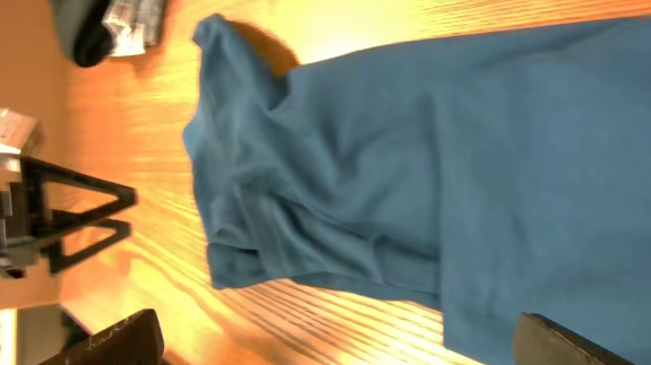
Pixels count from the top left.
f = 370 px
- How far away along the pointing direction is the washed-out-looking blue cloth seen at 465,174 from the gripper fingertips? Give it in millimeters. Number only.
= 161
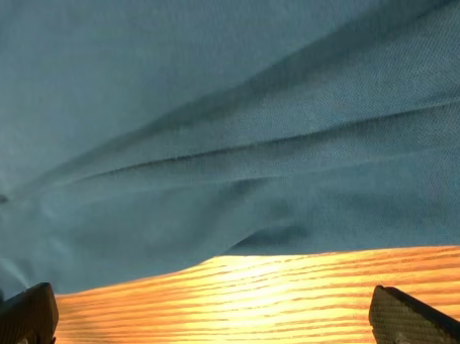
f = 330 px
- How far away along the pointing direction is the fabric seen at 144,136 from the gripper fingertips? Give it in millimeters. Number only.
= 158
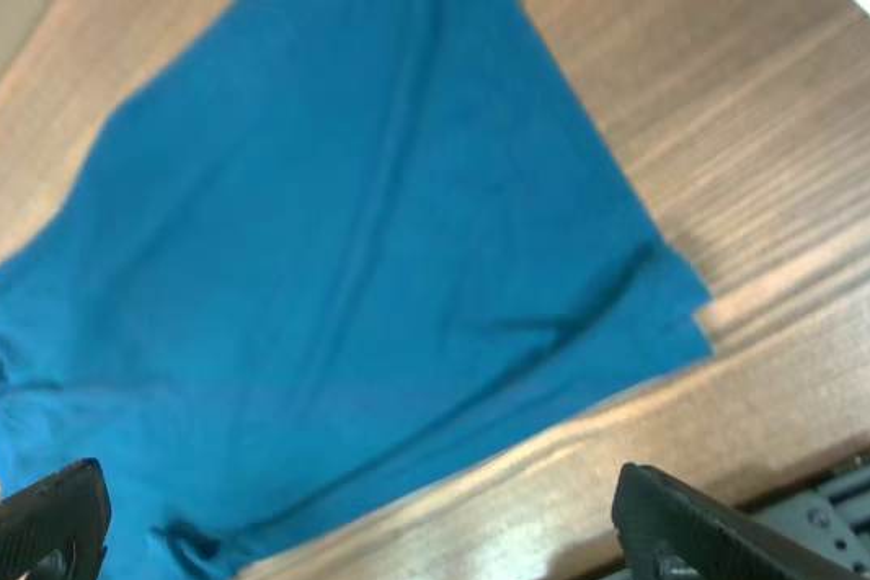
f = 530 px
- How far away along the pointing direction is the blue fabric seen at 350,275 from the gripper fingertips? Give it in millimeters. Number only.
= 346
